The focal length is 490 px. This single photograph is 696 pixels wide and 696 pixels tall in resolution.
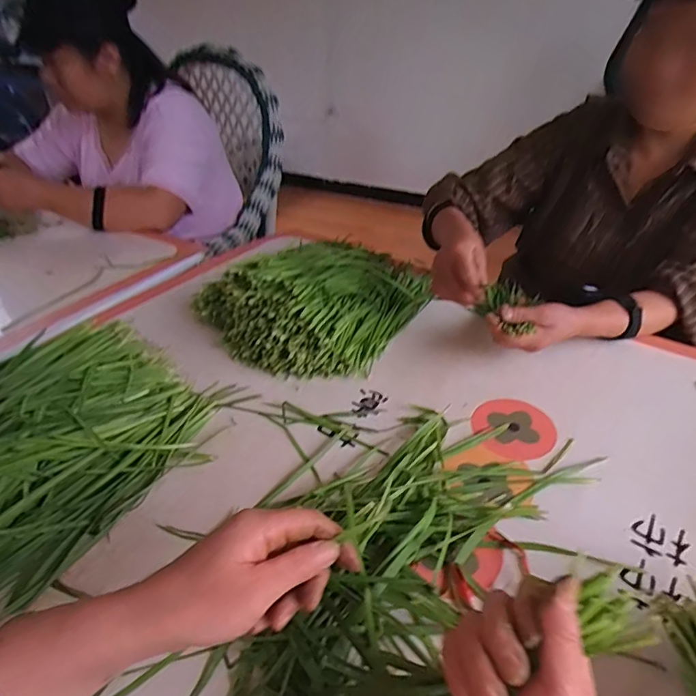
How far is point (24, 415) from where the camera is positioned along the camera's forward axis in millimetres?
476

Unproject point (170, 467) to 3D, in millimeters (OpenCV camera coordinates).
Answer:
(-186, 125, 515)

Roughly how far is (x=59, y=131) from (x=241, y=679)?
3.240 ft

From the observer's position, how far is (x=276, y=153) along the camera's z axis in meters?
1.289

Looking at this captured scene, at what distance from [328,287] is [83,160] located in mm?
689

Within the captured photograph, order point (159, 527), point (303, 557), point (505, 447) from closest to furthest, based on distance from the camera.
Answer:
point (303, 557), point (159, 527), point (505, 447)

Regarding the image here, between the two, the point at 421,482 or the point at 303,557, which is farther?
the point at 421,482

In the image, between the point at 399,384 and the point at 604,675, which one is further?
the point at 399,384

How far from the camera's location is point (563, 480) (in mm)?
510

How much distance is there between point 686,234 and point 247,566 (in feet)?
2.582

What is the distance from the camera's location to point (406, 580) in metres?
0.404

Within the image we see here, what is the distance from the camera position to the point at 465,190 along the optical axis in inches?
32.27

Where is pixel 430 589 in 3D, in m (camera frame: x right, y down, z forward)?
(0.068, 0.197, 0.399)

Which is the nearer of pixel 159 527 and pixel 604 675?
pixel 604 675

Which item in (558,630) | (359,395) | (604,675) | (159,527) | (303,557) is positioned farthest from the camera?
(359,395)

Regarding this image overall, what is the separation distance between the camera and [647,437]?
0.567m

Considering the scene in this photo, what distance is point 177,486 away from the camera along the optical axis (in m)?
0.503

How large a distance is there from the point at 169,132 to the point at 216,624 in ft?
3.041

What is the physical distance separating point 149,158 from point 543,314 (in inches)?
30.65

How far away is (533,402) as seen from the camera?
610mm

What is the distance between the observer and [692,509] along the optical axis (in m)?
0.481

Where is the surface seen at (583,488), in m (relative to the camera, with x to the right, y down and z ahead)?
(0.242, 0.144, 0.502)

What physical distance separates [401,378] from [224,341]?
0.816 feet
